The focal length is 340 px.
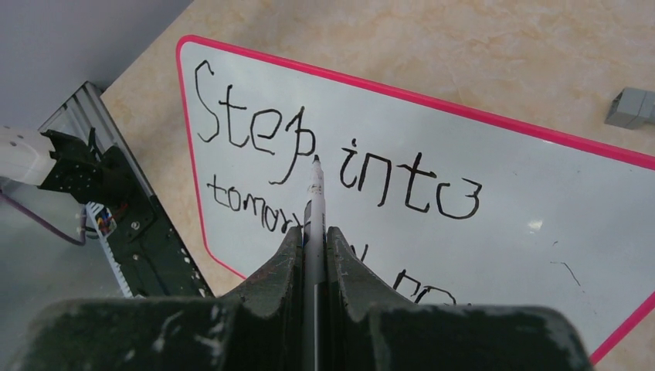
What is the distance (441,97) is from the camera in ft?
1.532

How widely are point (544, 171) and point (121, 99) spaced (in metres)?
0.761

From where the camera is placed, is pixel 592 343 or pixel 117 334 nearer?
pixel 117 334

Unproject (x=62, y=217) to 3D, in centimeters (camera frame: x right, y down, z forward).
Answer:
(-51.6, 5.7, 64.1)

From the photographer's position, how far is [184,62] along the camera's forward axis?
33.0cm

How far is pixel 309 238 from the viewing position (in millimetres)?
121

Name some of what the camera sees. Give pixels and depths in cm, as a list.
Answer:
- grey block (633, 108): 36.0 cm
- white marker (315, 193): 16.4 cm
- whiteboard (541, 185): 20.7 cm

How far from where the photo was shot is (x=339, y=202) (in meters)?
0.304

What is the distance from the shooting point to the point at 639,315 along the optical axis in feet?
0.682

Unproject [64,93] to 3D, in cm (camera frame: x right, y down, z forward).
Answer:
(-57.4, -20.7, 71.8)

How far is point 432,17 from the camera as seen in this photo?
506mm

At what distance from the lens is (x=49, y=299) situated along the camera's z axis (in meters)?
0.592

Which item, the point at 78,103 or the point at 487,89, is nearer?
the point at 487,89

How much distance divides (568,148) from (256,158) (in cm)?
25.7

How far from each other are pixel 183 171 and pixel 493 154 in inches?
20.18

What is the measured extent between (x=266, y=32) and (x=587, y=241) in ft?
1.894

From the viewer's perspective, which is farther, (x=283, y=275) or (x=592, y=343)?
(x=592, y=343)

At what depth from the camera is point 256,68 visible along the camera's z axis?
28.6 cm
